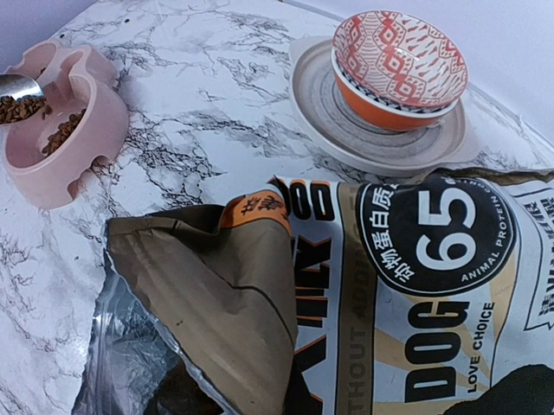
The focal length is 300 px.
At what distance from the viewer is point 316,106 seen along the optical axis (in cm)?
27.5

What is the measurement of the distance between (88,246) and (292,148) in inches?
8.29

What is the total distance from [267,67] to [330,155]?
13.4 centimetres

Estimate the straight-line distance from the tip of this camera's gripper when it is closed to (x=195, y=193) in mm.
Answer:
186

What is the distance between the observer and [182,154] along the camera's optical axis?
27.2 cm

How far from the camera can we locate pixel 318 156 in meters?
0.27

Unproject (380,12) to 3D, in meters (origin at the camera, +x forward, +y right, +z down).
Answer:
(0.224, 0.102, -0.179)

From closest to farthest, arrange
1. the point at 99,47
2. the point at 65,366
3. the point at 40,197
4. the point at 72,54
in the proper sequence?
the point at 65,366, the point at 40,197, the point at 72,54, the point at 99,47

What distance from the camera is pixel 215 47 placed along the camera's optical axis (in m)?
0.34

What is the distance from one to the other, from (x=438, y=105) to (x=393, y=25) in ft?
0.35

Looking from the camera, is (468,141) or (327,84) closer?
(468,141)

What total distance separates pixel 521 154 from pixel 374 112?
21.8cm

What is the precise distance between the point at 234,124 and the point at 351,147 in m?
0.12

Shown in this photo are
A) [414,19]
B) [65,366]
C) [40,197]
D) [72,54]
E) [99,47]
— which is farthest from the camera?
[99,47]

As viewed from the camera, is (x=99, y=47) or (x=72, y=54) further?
(x=99, y=47)

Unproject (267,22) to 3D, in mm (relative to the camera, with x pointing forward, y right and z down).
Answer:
(354, -3, -248)

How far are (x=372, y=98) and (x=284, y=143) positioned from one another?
0.10 meters

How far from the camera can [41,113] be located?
10.93 inches

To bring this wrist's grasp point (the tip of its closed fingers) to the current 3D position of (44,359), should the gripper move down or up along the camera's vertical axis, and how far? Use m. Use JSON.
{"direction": "down", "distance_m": 0.091}

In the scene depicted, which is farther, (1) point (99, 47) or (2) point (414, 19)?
(1) point (99, 47)

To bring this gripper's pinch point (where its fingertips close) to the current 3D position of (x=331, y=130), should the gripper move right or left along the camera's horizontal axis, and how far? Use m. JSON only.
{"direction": "right", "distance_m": 0.054}

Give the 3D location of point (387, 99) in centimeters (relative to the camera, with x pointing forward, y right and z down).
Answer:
(19.6, 8.5, -7.7)

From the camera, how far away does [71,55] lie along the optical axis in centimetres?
28.6

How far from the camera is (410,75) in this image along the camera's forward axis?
0.816 ft

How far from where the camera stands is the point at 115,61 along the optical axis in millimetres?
342

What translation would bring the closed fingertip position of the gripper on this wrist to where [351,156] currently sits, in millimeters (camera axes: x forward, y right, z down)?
(141, 65, -91)

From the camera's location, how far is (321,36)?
29.7 cm
